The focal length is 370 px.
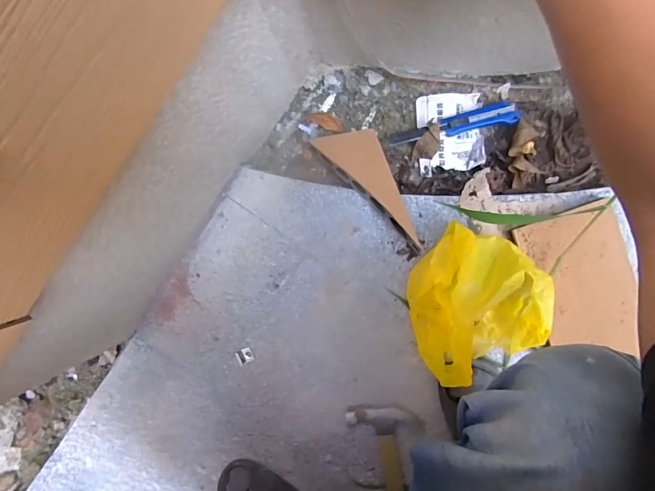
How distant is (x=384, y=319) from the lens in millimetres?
619

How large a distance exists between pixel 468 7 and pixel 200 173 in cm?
39.1

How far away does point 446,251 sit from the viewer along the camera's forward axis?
537 mm

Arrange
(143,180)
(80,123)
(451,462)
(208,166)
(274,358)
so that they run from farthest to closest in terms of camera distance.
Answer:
(274,358)
(208,166)
(143,180)
(451,462)
(80,123)

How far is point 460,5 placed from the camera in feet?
1.393

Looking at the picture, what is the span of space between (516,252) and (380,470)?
17.27 inches

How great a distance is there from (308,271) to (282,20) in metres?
0.366

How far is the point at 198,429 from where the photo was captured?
2.234 ft

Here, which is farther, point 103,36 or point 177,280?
point 177,280

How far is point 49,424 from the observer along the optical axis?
0.763 m

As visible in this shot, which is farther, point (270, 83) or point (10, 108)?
point (270, 83)

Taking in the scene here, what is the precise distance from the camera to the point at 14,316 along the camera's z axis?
31.8cm

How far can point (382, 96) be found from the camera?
64.9 centimetres

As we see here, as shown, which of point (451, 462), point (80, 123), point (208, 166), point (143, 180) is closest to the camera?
point (80, 123)

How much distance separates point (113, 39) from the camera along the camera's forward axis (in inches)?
8.88

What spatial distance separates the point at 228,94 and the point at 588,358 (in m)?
0.449

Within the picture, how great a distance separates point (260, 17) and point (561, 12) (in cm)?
30.6

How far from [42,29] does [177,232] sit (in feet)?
1.333

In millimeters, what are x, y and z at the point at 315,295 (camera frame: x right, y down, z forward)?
(-21, 86, 636)

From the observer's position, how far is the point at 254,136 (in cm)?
61.5

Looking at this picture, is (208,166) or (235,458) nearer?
(208,166)

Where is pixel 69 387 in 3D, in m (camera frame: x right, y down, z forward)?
(-0.524, 0.288, 0.756)

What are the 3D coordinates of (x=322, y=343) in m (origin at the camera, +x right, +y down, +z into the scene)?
(-0.009, 0.170, 0.644)
